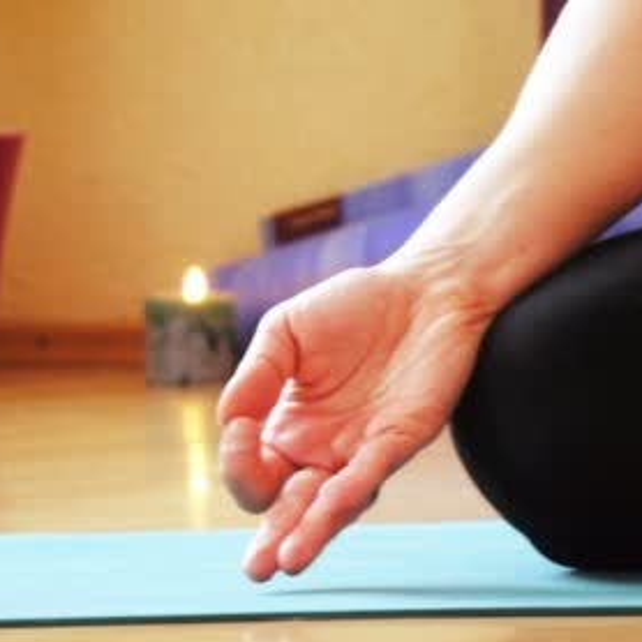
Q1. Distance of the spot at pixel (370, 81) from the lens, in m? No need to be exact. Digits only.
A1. 3.5

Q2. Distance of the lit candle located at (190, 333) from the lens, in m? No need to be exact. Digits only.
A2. 3.3

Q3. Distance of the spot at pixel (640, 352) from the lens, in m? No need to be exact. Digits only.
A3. 2.0

